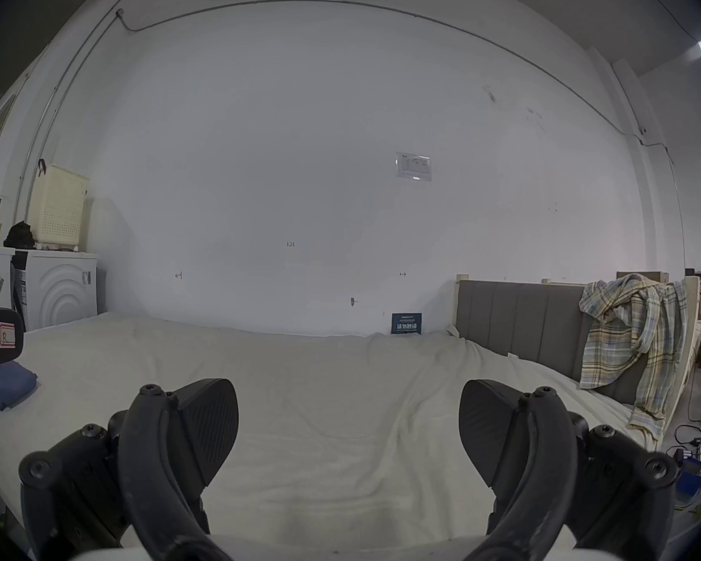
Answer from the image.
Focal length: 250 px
Find the depth of point 466,182.
Answer: roughly 1.39 m
Tell me the distance from the viewpoint to point 195,321.
Answer: roughly 1.19 m
At what distance from the camera does point 470,241 appear?
Answer: roughly 1.40 m
Depth estimate for point 444,136, please.
Answer: roughly 1.36 m
